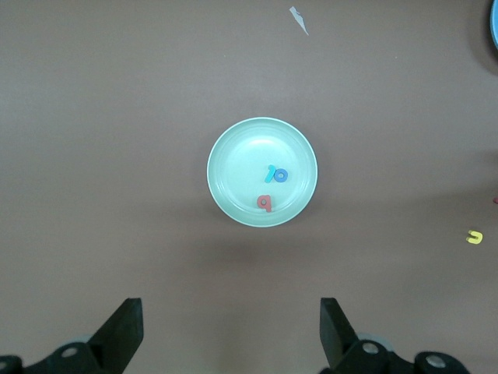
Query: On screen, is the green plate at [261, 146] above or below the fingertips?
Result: In the image, the green plate at [261, 146] is above the fingertips.
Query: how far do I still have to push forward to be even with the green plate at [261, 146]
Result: That'd be 39.9 centimetres.
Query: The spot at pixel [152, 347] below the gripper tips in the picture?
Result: Yes.
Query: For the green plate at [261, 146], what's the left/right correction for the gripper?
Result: 2.9 centimetres to the right, roughly.
